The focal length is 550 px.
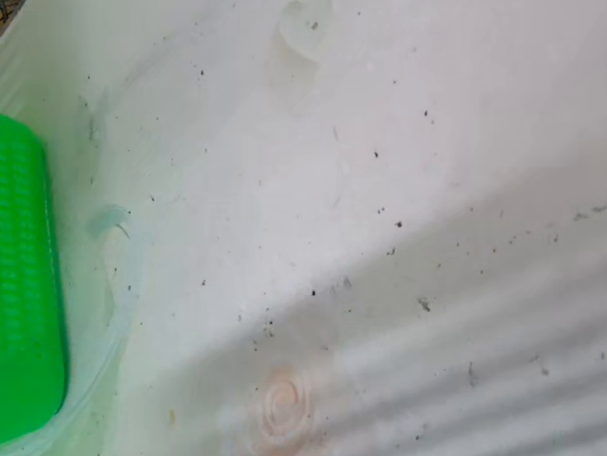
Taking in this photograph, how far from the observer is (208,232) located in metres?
0.300

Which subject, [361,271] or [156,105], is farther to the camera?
[156,105]

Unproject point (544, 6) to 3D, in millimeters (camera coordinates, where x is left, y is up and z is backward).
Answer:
(-77, 66, -171)

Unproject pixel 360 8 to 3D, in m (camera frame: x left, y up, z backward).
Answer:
(-0.025, 0.081, -0.234)

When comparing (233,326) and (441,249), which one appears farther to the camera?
(233,326)

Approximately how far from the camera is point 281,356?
25.1cm

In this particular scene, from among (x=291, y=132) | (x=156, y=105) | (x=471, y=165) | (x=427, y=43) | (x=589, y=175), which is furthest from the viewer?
(x=156, y=105)

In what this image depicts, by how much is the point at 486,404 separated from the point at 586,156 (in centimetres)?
8.1

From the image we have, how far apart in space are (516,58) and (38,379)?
33.4 centimetres

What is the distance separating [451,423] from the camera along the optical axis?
0.180m

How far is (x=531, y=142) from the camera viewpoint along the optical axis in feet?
0.554

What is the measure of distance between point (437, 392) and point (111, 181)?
25.9cm

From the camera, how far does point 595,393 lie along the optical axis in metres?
0.143

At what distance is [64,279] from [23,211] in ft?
0.149

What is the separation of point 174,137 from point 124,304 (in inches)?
3.78

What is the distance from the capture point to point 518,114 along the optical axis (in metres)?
0.174

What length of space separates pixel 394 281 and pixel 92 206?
0.812 ft

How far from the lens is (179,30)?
336mm

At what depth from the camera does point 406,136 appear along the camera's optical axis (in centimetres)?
20.9

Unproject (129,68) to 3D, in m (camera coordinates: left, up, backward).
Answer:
(0.093, 0.083, -0.373)

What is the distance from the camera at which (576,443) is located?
146 mm

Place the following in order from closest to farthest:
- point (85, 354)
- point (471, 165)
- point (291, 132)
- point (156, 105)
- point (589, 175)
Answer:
point (589, 175)
point (471, 165)
point (291, 132)
point (156, 105)
point (85, 354)

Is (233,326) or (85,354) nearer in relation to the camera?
(233,326)
